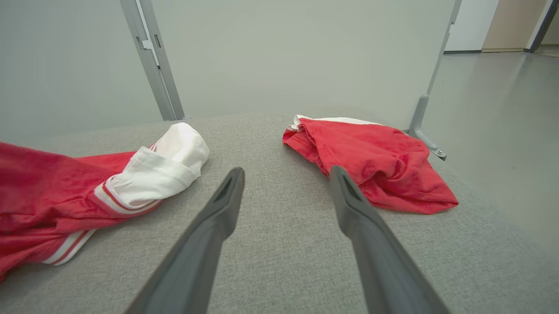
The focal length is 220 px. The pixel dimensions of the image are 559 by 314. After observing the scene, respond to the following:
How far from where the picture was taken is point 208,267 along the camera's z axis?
6.6 cm

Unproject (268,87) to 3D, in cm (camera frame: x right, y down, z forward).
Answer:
(-3.5, -24.5, 75.7)

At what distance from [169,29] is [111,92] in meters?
0.28

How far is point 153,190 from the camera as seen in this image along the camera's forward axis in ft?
0.69

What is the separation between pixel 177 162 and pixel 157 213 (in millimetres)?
58

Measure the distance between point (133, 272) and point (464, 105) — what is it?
2.63 metres

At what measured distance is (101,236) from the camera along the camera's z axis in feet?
0.68

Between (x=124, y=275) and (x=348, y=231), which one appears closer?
(x=348, y=231)

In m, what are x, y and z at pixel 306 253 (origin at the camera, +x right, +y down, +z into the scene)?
(0.026, 0.086, 0.193)

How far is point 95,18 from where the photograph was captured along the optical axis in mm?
555

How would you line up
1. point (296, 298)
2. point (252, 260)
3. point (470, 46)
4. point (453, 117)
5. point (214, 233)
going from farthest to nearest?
point (470, 46), point (453, 117), point (252, 260), point (296, 298), point (214, 233)

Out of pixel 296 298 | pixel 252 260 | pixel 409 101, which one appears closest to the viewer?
pixel 296 298

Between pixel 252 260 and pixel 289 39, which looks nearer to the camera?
pixel 252 260

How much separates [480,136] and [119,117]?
223.5 centimetres

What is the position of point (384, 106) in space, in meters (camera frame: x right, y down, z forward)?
(0.436, -0.210, 0.878)

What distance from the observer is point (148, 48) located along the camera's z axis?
62.3 centimetres

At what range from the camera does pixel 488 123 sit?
1.70m

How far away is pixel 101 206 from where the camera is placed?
0.643ft

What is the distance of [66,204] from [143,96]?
0.61 meters

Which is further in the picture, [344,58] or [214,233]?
[344,58]

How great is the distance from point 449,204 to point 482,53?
4.74 m

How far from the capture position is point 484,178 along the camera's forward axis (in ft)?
3.92

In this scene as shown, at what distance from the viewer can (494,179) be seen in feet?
3.83
